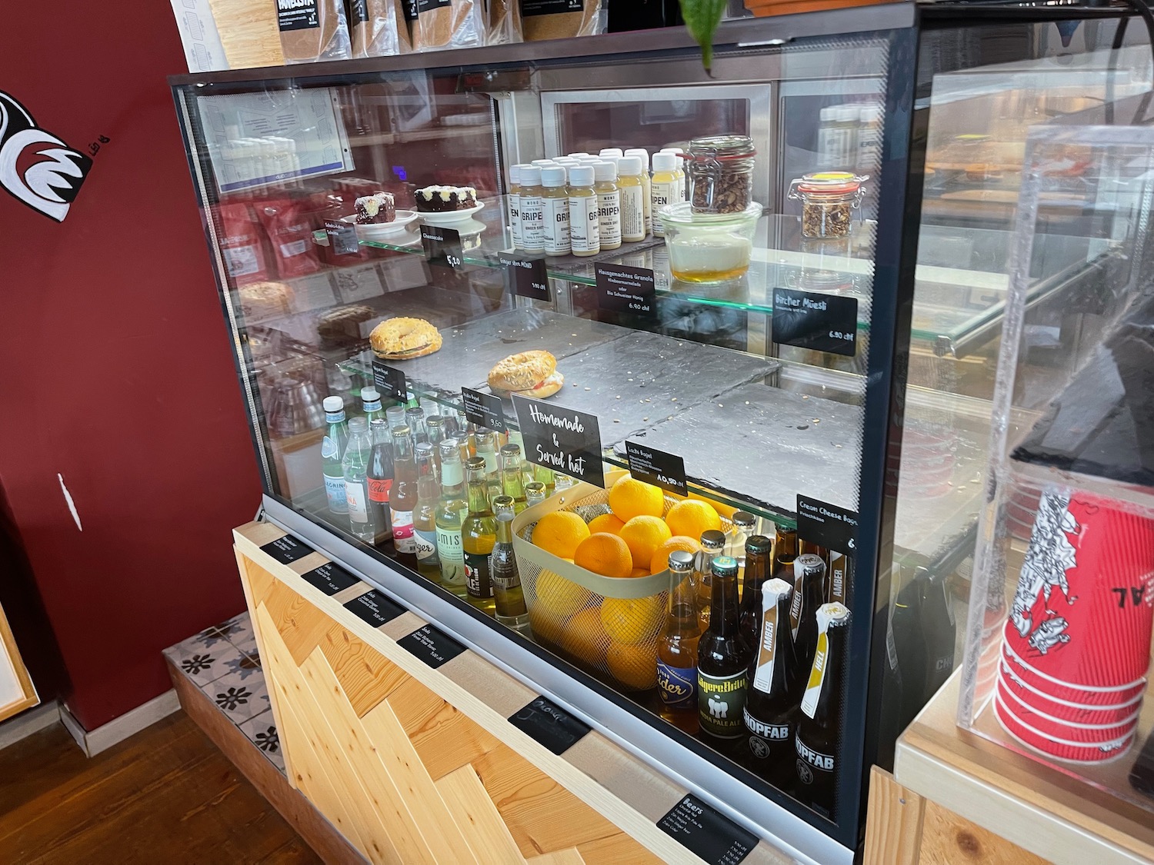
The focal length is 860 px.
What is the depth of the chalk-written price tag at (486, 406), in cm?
139.3
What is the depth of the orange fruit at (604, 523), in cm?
131.0
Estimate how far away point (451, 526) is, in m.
1.533
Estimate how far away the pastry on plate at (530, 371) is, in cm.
136.0
